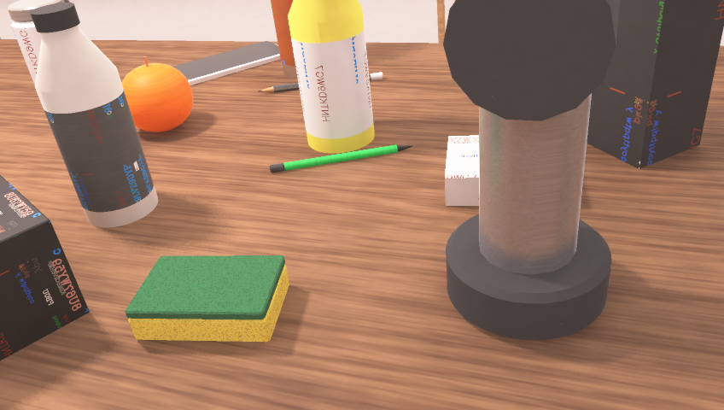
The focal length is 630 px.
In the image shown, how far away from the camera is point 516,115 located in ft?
0.975

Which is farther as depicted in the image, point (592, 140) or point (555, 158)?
point (592, 140)

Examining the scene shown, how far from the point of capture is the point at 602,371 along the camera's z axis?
33.8cm

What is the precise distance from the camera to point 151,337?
0.391 metres

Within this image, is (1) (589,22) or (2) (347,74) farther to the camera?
(2) (347,74)

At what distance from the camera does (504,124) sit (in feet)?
1.041

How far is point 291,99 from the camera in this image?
71.0 cm

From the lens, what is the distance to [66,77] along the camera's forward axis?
1.483 feet

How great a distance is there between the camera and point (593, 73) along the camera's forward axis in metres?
0.275

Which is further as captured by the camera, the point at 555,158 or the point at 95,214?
the point at 95,214

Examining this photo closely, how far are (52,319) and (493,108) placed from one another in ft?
1.008

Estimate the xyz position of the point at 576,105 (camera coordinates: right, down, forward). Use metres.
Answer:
(0.097, -0.045, 0.285)

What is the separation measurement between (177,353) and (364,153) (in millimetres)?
257

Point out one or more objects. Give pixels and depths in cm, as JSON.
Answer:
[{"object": "pen", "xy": [337, 158], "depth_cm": 56.7}, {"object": "sponge", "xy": [210, 298], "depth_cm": 38.5}, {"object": "bottle", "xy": [91, 121], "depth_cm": 46.8}, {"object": "phone", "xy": [229, 62], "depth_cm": 81.5}]

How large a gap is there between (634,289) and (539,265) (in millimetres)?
80

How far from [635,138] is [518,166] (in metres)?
0.226

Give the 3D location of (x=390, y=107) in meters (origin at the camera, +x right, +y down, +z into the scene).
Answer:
(0.030, -0.103, 0.664)

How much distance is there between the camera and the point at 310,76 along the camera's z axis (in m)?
0.552
